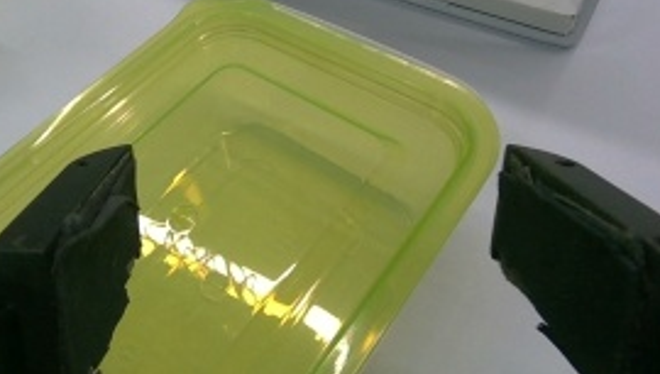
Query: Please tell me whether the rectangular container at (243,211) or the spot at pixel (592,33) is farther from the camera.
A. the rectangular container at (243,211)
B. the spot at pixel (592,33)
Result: B.
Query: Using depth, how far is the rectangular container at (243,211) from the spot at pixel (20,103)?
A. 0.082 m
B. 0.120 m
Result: B.
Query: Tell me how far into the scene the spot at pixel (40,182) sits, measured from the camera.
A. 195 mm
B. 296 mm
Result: A.
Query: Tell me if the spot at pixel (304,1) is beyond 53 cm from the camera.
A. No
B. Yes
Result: A.
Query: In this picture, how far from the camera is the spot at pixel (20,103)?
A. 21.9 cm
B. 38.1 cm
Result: A.
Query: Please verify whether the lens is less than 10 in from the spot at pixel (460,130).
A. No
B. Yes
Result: B.
